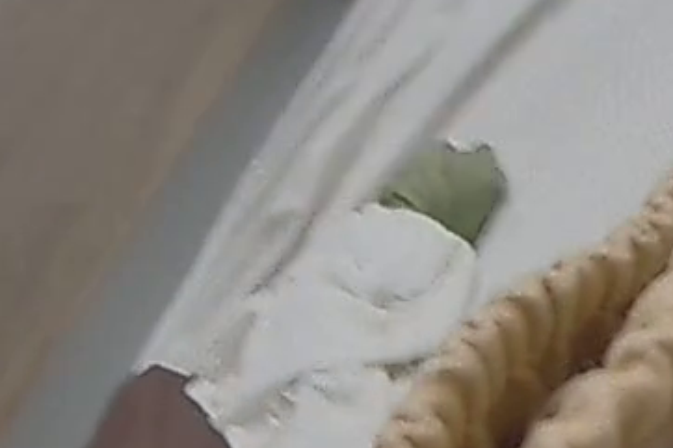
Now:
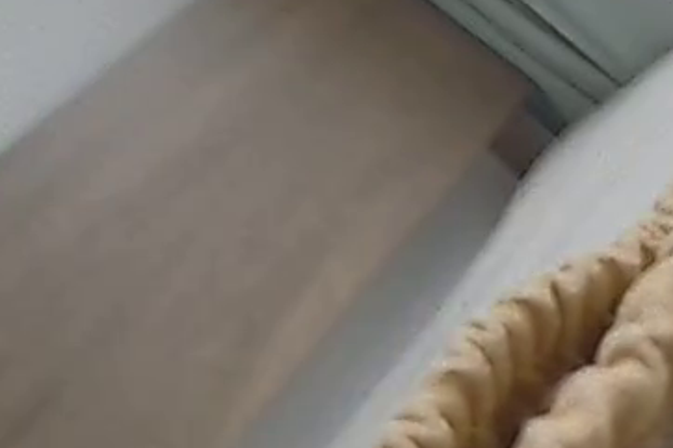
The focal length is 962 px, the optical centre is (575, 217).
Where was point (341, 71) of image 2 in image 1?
out of view
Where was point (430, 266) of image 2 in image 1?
[302, 27]
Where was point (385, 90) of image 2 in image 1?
out of view
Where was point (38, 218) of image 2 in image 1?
out of view
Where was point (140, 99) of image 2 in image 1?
out of view
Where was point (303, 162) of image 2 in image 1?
out of view
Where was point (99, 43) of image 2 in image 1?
out of view
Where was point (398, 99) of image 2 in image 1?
out of view
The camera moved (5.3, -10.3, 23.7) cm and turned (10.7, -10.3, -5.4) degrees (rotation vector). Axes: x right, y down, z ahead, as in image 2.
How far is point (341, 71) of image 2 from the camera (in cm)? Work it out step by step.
Same point in image 1: out of view, so can't triangulate
Depth by eye: about 119.2 cm
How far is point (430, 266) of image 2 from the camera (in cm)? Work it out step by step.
Same point in image 1: (302, 27)
Lens distortion: too large to triangulate
Depth by eye: about 120.9 cm
